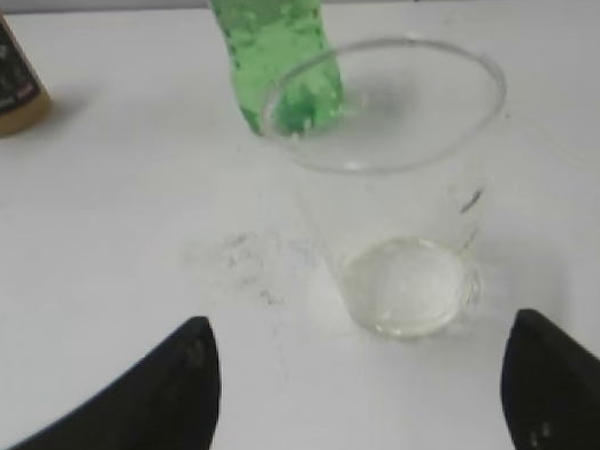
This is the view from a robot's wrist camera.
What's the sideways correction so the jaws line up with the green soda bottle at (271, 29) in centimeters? 4.0 centimeters to the left.
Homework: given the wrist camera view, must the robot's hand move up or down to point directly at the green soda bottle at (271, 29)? Up.
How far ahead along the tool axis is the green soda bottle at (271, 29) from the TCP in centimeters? 19.4 centimeters.
